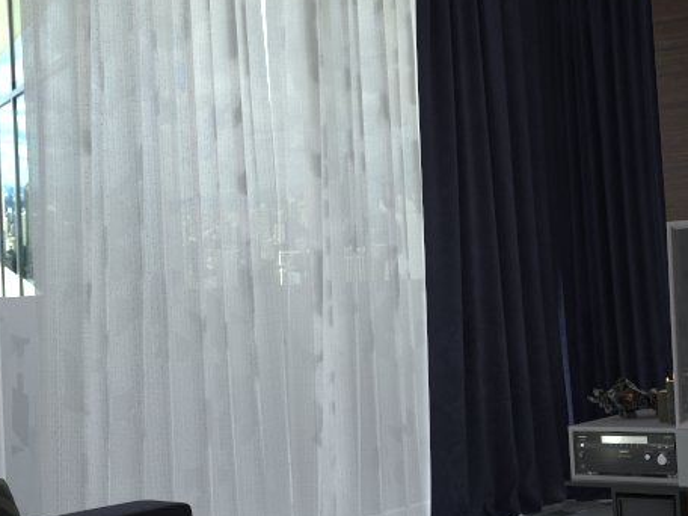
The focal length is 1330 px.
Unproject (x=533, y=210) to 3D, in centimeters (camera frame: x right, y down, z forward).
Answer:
(87, -22, 613)

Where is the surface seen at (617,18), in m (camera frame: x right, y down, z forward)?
(1.28, -1.11, 6.19)

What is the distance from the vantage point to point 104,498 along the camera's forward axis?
4029 millimetres

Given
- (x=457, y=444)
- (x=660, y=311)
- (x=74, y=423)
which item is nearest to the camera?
(x=74, y=423)

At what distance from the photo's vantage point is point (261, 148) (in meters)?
4.73

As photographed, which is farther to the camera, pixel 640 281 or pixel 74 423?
pixel 640 281

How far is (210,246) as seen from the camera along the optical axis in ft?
14.8

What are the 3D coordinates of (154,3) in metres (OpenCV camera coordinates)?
(-0.62, -0.83, 4.33)

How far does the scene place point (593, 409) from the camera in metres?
6.33

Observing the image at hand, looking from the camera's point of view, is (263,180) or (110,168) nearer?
(110,168)

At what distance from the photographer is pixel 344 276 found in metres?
5.05

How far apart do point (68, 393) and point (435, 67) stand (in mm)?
2402

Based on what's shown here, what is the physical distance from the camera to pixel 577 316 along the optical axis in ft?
20.7

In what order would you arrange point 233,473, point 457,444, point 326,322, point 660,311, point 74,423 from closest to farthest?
1. point 74,423
2. point 233,473
3. point 326,322
4. point 457,444
5. point 660,311

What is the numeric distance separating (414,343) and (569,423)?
1310 millimetres

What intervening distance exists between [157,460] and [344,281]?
3.76ft

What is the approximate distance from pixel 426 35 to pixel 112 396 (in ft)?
7.33

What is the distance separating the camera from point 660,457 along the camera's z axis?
458 cm

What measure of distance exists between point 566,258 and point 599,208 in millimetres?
300

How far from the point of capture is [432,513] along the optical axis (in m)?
5.47

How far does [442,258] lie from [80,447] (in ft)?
6.87

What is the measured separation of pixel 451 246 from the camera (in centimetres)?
559
